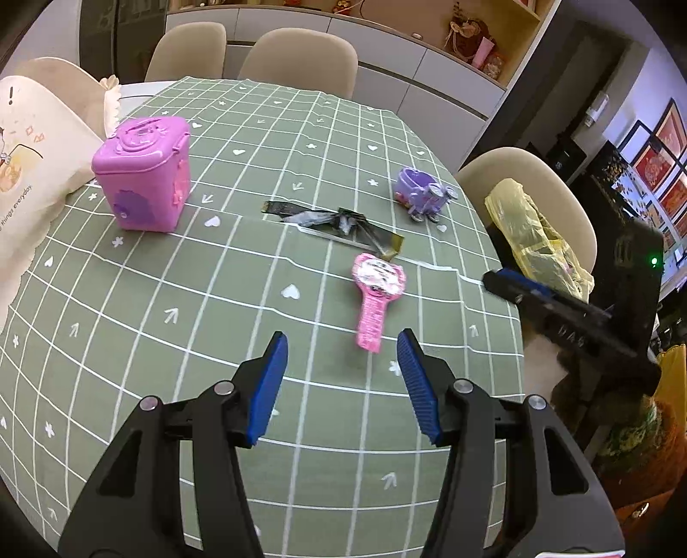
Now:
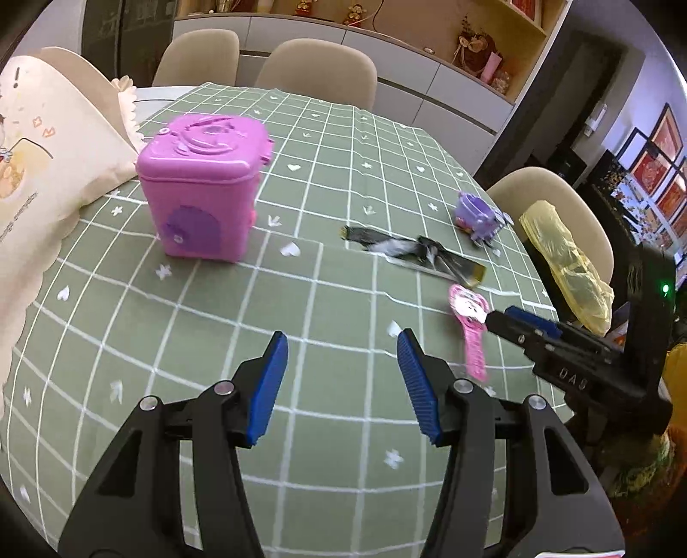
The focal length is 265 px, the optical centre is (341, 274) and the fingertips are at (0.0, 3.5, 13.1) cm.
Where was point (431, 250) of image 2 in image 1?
[348, 221]
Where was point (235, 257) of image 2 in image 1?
[167, 228]
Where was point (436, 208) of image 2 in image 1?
[376, 184]
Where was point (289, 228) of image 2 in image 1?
[218, 204]
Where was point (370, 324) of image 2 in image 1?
[266, 285]
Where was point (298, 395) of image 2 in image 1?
[194, 339]
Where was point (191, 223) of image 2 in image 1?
[129, 203]
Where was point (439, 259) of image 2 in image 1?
[362, 230]
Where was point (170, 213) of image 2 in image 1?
[114, 196]
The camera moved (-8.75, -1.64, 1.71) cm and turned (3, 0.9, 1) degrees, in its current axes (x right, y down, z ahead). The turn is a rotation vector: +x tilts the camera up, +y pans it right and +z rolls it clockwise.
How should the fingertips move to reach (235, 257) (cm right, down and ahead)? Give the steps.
Match in image 1: (167, 228)
Lens distortion: too large to triangulate
Depth: about 19.0 cm
Right of the camera: about -8.0 cm
Down from the camera: about -1.3 cm
Offset = (right, down, depth) - fingertips = (-8.0, -1.3, 19.0) - (0.0, 3.5, 13.1) = (-8.0, -4.8, 5.9) cm
Between the fingers? no
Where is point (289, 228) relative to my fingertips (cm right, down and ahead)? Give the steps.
Match in image 1: (218, 204)
Lens distortion: too large to triangulate
Depth: about 23.4 cm
Right of the camera = (x - centre x) * depth / focal length = (289 - 341) * 23.4 / 265 = -4.6 cm
Down from the camera = (y - centre y) * depth / focal length = (228 - 274) * 23.4 / 265 = -4.1 cm
Offset = (right, down, depth) - fingertips = (-4.6, -4.1, 23.4) - (0.0, 3.5, 13.1) = (-4.6, -7.6, 10.3) cm
Between the fingers? no
